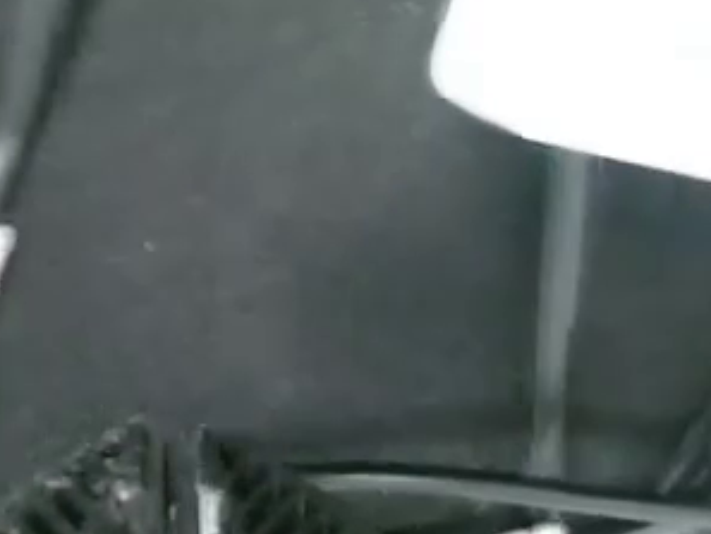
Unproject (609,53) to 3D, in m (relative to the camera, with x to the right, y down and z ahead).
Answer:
(0.022, -0.019, 0.100)

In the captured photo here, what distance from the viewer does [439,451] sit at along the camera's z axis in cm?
16.0

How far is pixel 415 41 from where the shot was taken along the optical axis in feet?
0.430

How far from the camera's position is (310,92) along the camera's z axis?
0.435 ft

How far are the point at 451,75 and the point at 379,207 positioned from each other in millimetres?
36

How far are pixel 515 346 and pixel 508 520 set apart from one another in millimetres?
30

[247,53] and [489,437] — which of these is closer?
[247,53]

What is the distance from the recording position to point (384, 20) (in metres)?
0.129

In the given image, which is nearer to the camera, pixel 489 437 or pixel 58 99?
pixel 58 99

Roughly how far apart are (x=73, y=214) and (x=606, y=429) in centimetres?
8.1

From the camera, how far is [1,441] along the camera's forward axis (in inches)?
6.02

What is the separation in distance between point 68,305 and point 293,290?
0.100 feet

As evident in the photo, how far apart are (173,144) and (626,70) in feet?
0.187

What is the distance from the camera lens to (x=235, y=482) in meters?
0.121

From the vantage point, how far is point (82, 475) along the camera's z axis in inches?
4.54

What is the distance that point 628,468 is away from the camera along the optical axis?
163mm

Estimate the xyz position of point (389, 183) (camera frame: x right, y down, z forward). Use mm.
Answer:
(4, -11, 139)

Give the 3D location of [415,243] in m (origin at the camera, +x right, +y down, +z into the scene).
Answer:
(0.008, -0.003, 0.143)

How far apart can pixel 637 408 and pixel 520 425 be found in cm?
1.6

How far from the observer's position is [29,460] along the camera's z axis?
15.5cm
